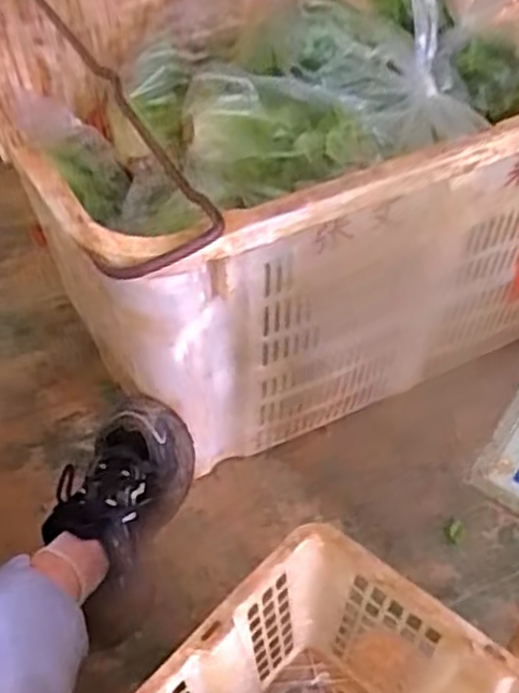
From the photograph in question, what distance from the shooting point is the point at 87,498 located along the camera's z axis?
68.5 cm

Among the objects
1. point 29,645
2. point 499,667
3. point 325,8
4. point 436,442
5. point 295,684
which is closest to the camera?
point 499,667

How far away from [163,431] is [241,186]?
0.795 ft

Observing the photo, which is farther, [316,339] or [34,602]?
[316,339]

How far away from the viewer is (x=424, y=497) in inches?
32.92

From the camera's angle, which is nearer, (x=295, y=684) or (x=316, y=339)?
(x=295, y=684)

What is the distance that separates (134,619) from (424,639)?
1.147 feet

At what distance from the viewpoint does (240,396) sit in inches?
29.70

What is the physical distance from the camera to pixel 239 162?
0.743 metres

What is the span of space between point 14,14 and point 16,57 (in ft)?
0.148

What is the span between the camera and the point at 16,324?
1.018 meters

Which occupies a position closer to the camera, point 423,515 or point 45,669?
point 45,669

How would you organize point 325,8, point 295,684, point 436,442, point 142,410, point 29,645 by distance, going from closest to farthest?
point 29,645, point 295,684, point 142,410, point 325,8, point 436,442

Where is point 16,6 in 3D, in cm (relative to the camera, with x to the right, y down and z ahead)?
(-24.6, -33.2, 84.0)

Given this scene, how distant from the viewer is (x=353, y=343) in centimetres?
78.7

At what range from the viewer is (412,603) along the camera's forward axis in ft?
1.586

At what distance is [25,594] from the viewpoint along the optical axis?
56.0 cm

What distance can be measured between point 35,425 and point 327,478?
0.359 meters

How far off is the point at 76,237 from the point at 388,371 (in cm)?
41.7

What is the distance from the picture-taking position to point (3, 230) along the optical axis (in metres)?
1.154

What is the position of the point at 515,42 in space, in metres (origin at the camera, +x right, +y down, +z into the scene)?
(0.281, -0.324, 0.913)

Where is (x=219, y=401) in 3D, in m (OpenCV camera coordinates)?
(-0.040, 0.058, 0.746)

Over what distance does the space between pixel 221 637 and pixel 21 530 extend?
434mm
